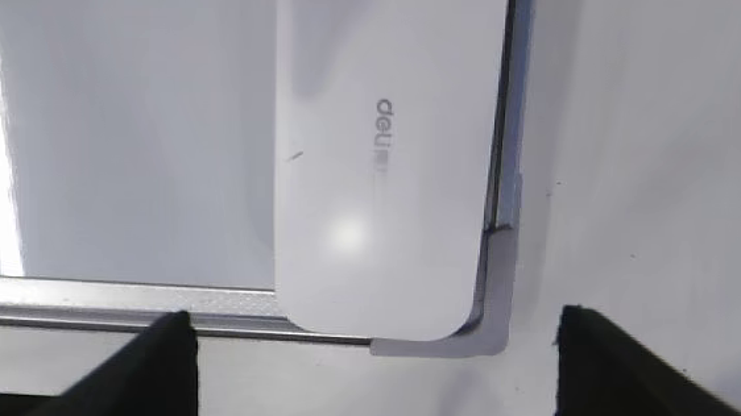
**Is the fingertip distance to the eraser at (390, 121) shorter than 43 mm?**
No

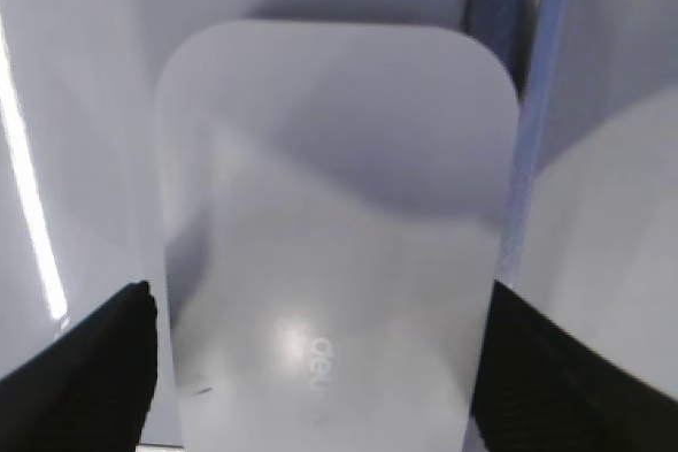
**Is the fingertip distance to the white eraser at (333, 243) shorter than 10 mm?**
No

